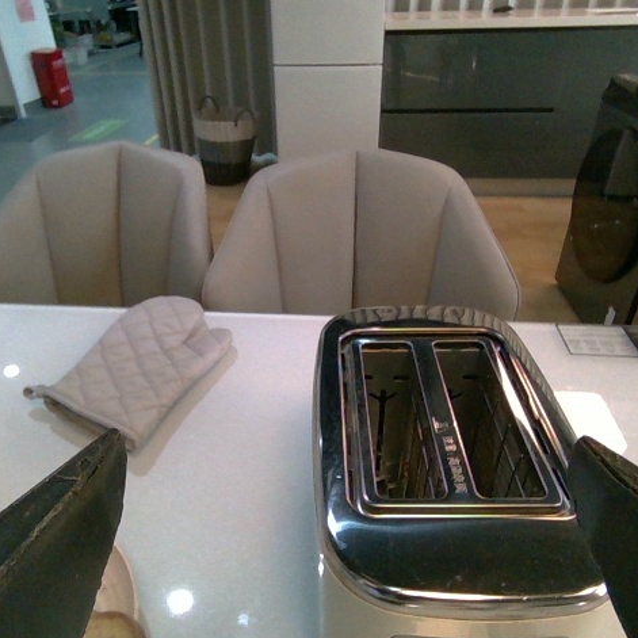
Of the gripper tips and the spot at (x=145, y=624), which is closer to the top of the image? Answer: The gripper tips are nearer the top of the image than the spot at (x=145, y=624).
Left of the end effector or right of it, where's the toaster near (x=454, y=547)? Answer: Going by the photo, right.
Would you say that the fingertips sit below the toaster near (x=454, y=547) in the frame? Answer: No.
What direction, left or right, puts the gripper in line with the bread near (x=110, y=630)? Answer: Easy: left.
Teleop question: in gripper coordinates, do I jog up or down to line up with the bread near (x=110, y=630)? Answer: In the gripper's frame, the vertical direction toward the bread near (x=110, y=630) is down.
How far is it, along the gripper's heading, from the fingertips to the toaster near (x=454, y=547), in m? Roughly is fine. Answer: 0.10 m or so.
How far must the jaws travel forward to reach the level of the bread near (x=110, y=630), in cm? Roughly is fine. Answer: Approx. 14 cm.
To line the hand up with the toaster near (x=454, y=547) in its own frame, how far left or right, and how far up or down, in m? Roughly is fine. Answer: Move the gripper 0.06 m to the right and 0.15 m down.
